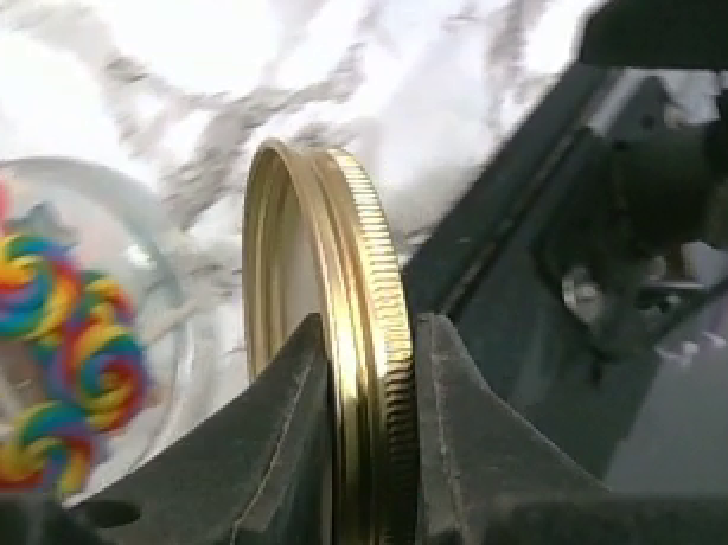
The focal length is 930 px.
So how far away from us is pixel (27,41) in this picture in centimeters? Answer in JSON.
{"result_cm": 28.1}

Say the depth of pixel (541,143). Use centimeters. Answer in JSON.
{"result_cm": 47.6}

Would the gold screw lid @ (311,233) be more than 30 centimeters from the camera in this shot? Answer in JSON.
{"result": false}

